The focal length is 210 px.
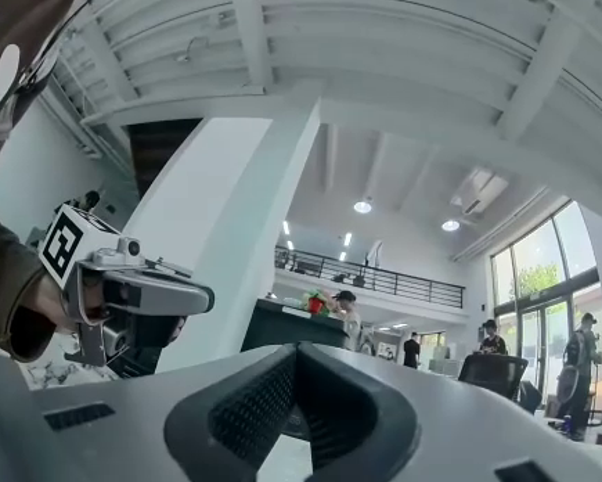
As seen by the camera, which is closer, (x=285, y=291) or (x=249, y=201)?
(x=249, y=201)

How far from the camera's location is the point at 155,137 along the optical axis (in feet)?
6.548

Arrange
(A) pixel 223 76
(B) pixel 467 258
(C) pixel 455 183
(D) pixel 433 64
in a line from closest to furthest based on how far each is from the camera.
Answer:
(D) pixel 433 64 < (A) pixel 223 76 < (C) pixel 455 183 < (B) pixel 467 258

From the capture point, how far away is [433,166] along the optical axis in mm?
5178

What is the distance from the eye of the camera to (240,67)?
1.360 meters

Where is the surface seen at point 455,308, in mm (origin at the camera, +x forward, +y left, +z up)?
(5841, -5106, -2205)

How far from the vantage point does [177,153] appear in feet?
4.795

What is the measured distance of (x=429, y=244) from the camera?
6.892 metres

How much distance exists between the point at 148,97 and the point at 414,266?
7834mm

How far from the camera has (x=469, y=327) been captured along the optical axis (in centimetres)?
527.0

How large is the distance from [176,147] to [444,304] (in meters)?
8.030

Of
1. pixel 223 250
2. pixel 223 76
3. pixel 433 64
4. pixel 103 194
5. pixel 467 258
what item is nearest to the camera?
pixel 223 250

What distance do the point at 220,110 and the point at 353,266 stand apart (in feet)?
21.746

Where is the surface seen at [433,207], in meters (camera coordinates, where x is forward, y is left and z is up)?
(6.351, -4.473, 1.140)

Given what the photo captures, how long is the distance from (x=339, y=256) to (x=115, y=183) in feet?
22.557

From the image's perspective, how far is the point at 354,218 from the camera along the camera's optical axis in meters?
7.535

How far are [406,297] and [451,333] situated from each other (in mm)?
2274

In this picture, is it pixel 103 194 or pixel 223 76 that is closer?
pixel 223 76

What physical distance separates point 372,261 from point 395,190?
2.553m

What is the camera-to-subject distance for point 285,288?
23.502 feet

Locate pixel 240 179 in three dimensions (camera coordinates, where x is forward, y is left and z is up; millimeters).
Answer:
(933, 283, 288)

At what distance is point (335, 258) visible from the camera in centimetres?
770.4

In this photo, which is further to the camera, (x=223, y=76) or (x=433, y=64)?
(x=223, y=76)
